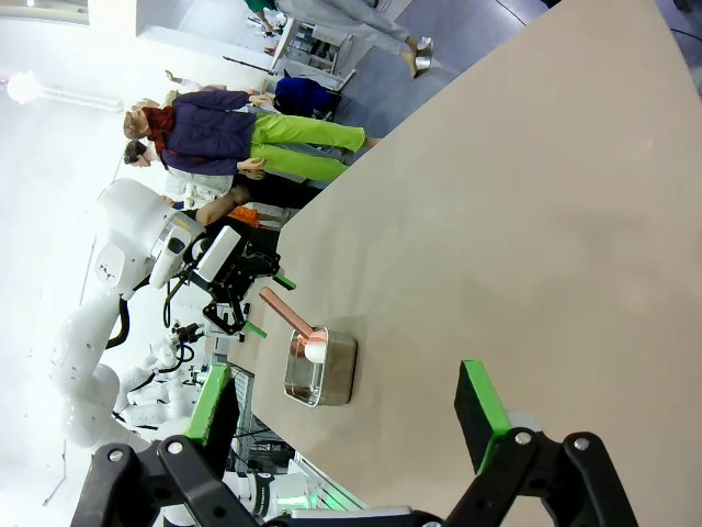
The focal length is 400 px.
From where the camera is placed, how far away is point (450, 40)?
7.158 feet

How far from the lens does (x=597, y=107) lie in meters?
0.29

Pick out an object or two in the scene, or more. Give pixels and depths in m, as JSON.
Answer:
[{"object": "table", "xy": [527, 220], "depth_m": 0.358}]

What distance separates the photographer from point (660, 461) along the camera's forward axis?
18.4cm

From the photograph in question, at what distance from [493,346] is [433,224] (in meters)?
0.20

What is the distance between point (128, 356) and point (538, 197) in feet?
15.61

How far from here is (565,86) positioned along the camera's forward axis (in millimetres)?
332

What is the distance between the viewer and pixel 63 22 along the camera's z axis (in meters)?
3.07

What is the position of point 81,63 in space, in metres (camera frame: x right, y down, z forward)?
(-3.346, -2.565, 3.632)

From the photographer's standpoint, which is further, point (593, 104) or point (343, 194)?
point (343, 194)

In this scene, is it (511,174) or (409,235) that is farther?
(409,235)

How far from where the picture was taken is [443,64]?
2.19m

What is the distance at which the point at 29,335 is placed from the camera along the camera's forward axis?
138.86 inches

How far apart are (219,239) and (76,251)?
15.195 ft

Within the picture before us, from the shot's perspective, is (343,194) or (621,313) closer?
(621,313)

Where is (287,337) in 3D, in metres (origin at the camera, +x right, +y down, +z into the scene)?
(-0.154, 0.160, 0.940)

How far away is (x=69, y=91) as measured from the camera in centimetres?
396.5

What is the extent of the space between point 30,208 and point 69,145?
3.095 ft
